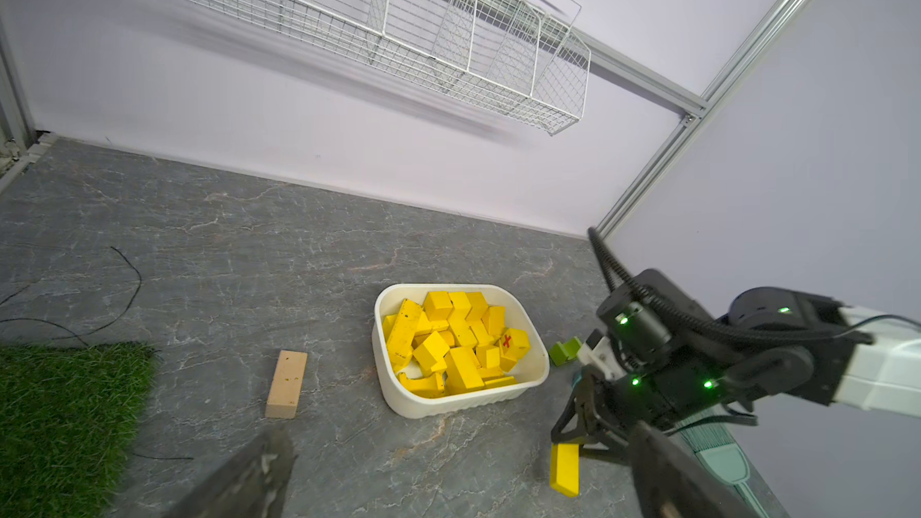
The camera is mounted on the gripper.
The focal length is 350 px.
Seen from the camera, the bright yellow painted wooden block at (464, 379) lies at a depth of 460 millimetres.
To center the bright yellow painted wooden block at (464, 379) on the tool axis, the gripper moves 19 millimetres to the right and 259 millimetres down.
